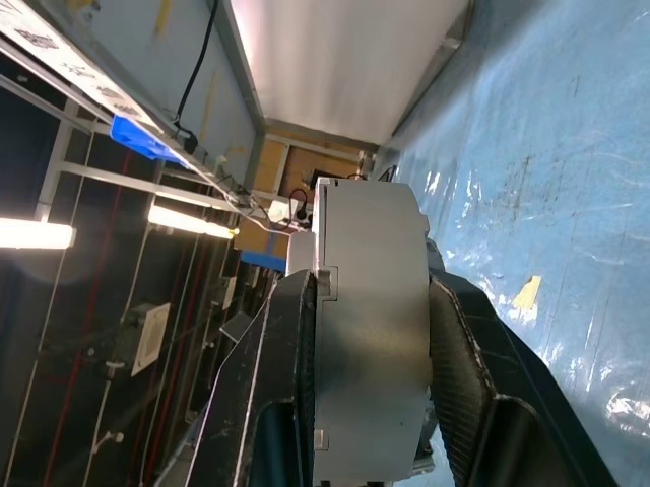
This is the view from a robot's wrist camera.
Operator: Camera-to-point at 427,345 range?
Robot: It's 86 mm away.
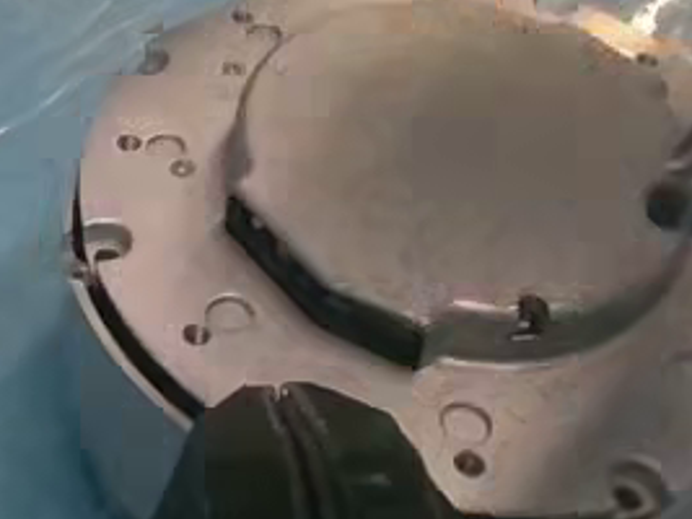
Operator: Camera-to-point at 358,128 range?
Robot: It's 128 mm away.
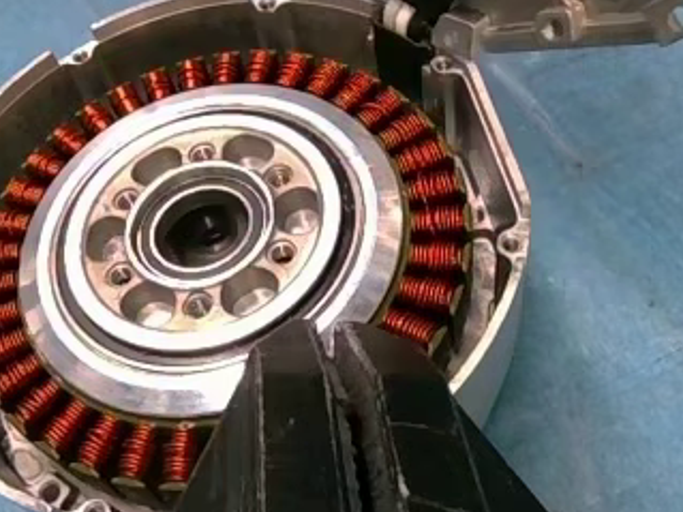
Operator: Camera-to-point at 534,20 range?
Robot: It's 125 mm away.
